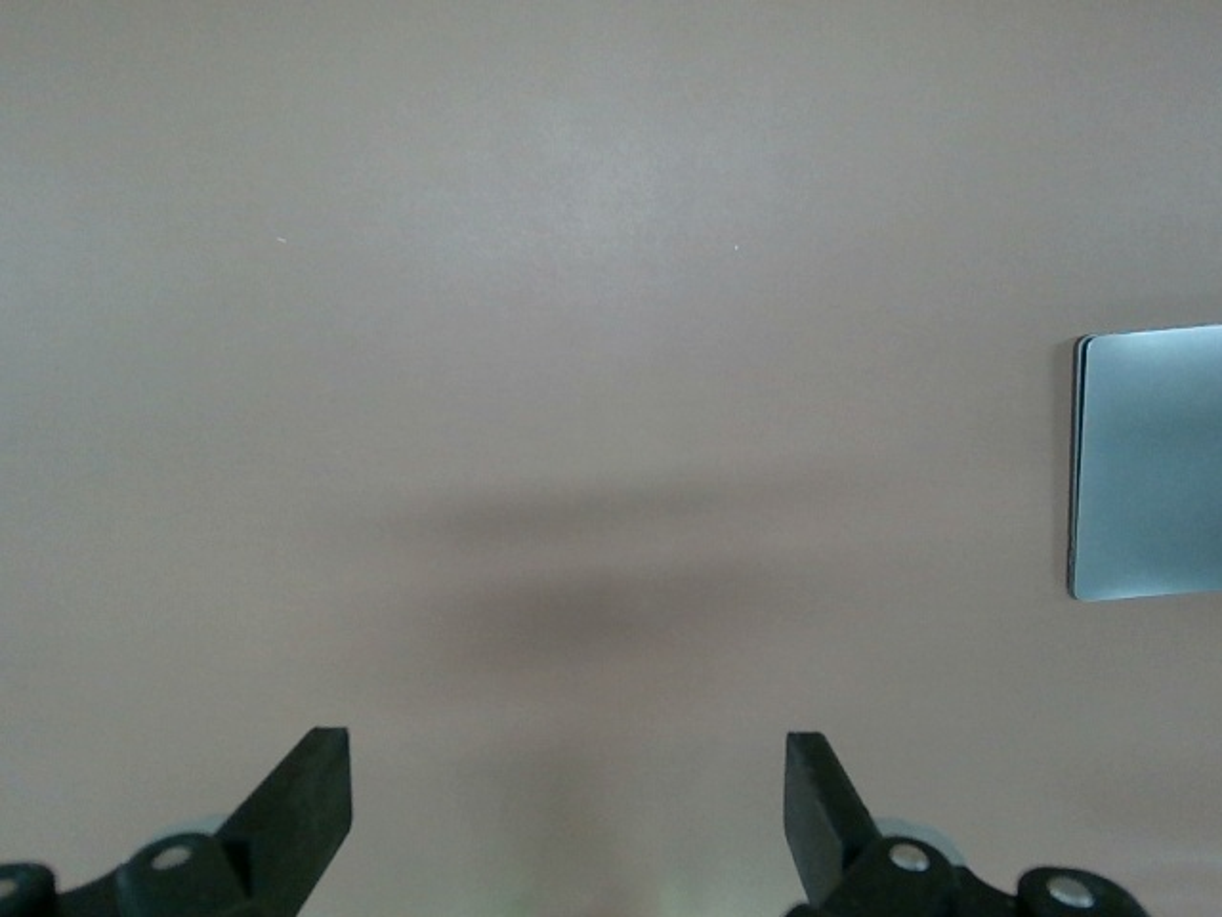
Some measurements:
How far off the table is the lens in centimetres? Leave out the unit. 55.3
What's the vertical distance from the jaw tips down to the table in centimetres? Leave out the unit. 40.3
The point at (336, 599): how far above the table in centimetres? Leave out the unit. 0.0
